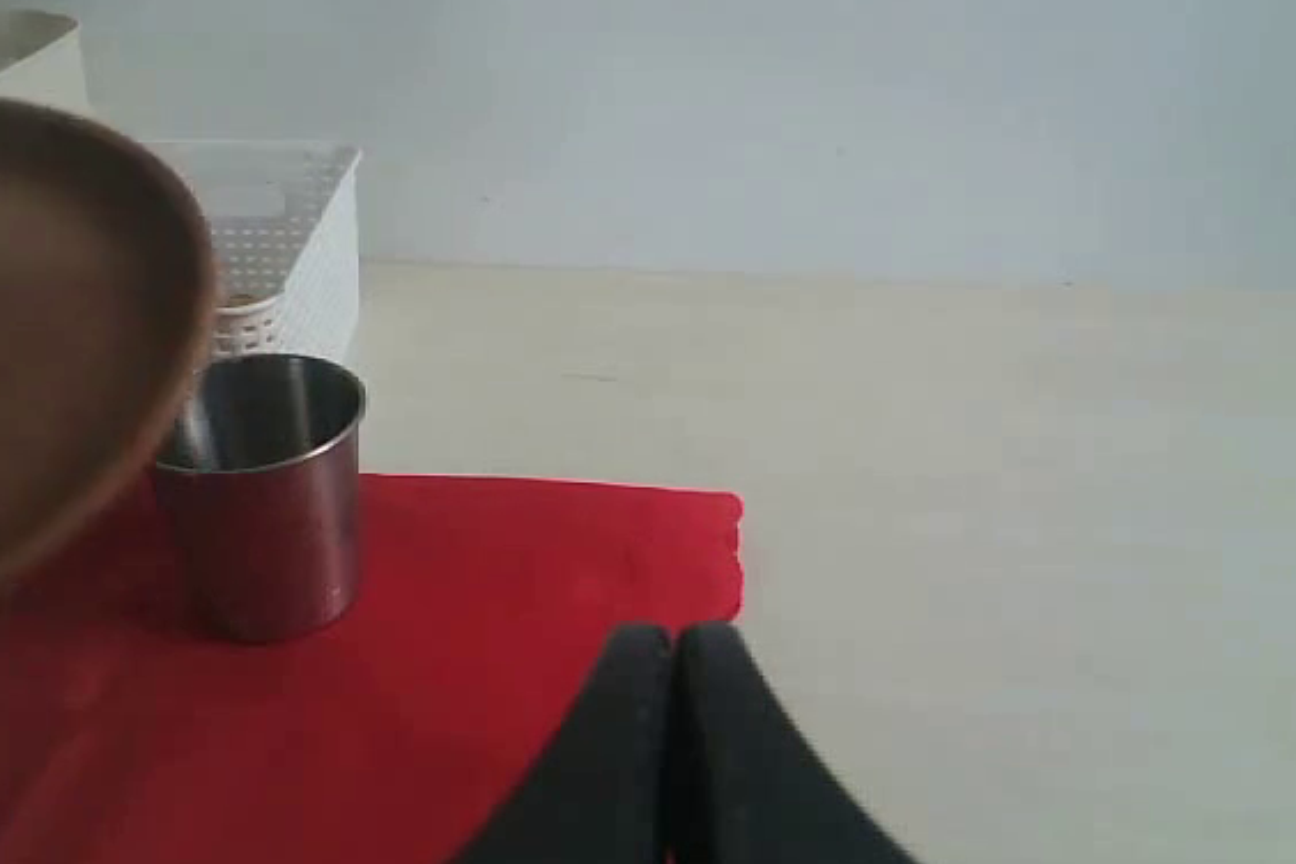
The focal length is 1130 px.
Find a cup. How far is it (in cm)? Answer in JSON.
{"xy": [295, 580], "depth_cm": 38.6}
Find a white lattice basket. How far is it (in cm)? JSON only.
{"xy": [274, 201], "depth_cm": 62.7}
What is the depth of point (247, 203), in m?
0.627
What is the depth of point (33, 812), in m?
0.328
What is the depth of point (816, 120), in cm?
64.2
